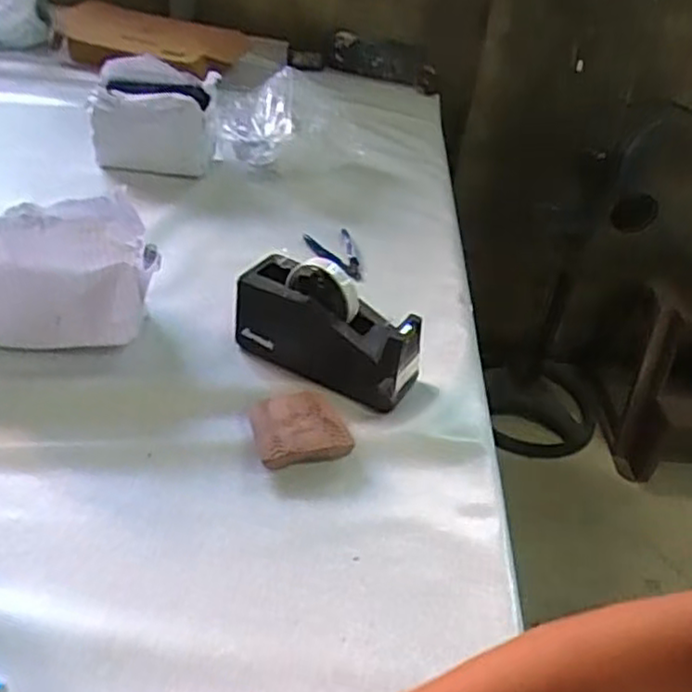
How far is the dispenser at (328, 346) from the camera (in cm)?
76.5
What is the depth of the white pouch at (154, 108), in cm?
113.6
